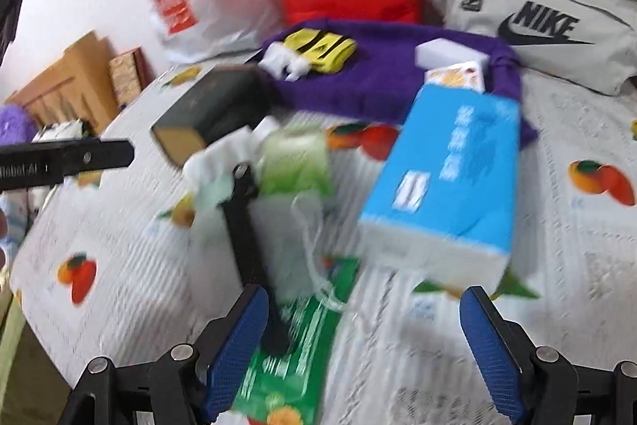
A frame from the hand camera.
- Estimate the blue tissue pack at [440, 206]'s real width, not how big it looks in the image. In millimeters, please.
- 83 mm.
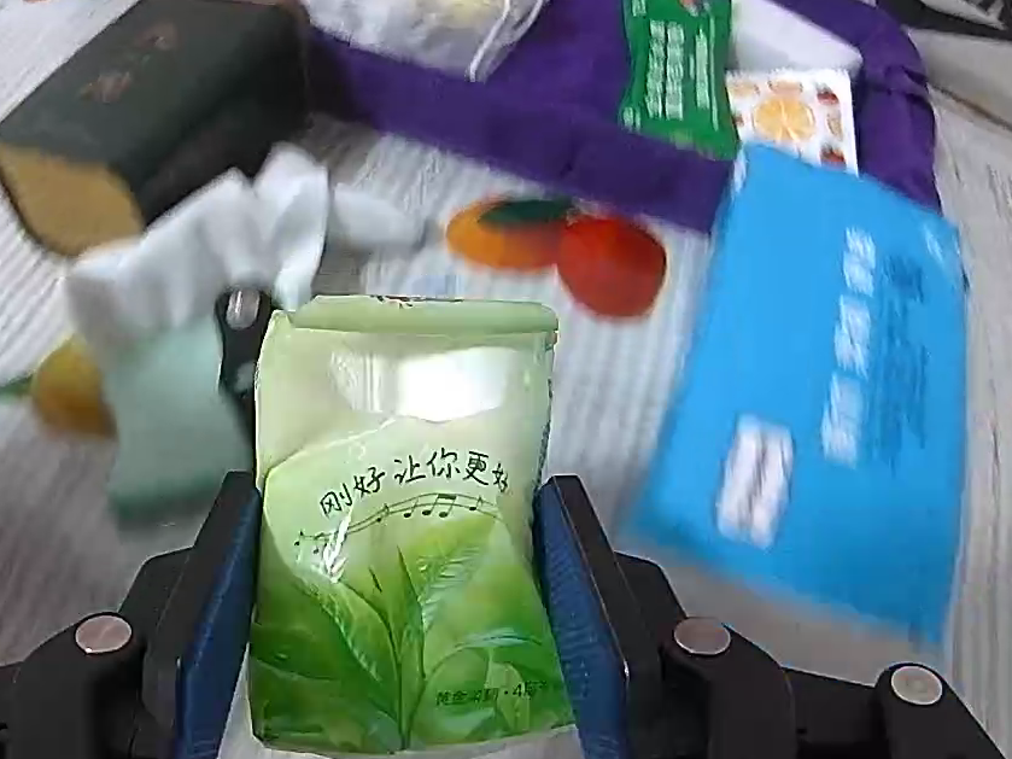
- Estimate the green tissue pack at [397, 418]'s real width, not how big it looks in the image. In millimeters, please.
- 40 mm.
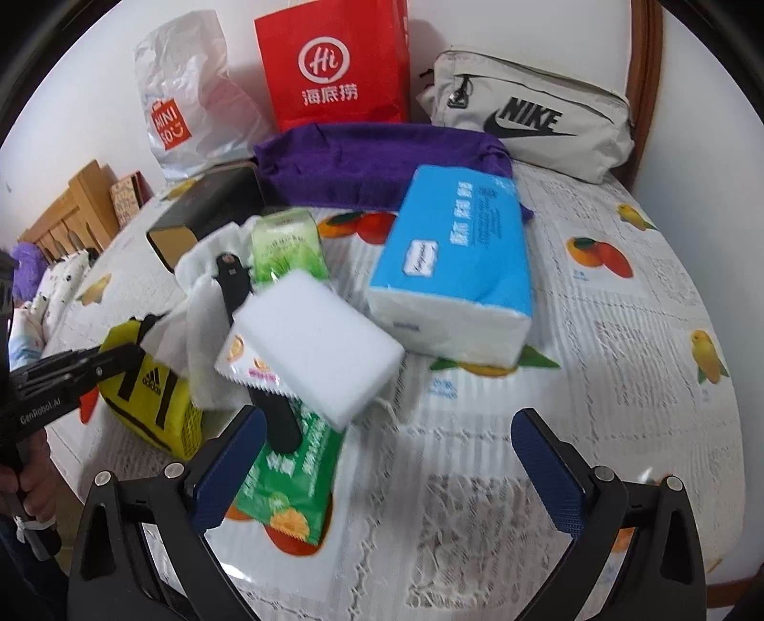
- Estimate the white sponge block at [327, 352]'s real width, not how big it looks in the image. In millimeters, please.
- 51 mm.
